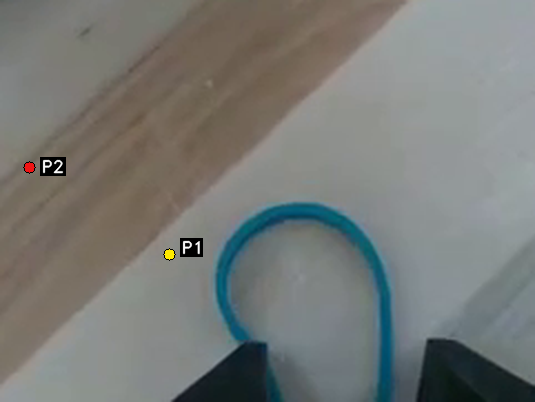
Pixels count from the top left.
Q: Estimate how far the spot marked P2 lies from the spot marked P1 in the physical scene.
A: It comes to 3 cm.
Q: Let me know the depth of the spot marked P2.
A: 12 cm, roughly.
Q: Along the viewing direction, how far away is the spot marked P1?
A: It's about 11 cm away.
